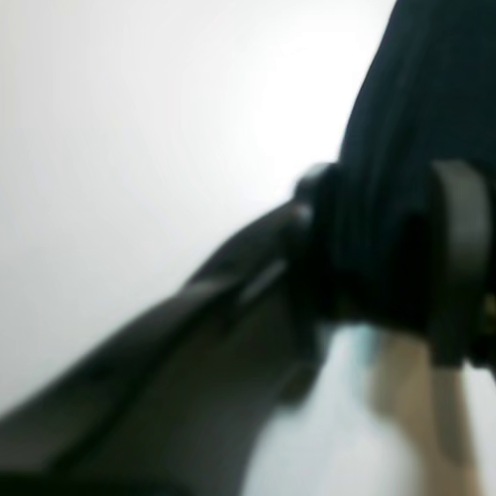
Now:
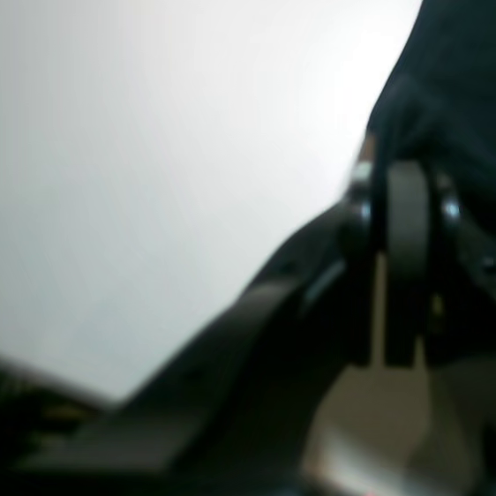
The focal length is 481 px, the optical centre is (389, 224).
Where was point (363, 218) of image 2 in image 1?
on the gripper
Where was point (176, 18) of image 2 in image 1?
out of view
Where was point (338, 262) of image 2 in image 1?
on the gripper
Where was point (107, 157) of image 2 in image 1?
out of view
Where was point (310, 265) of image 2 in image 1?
on the gripper
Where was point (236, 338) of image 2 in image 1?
on the gripper
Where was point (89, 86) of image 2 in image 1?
out of view
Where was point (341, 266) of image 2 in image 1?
on the gripper
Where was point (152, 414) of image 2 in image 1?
on the gripper
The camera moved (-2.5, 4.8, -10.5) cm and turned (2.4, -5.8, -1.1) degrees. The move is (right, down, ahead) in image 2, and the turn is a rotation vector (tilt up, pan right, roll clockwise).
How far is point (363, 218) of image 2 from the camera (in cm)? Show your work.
Match in image 1: it moves with the camera, so can't triangulate
Depth ≈ 10.2 cm
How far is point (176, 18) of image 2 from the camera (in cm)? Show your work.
Match in image 1: out of view, so can't triangulate
Depth ≈ 22.0 cm
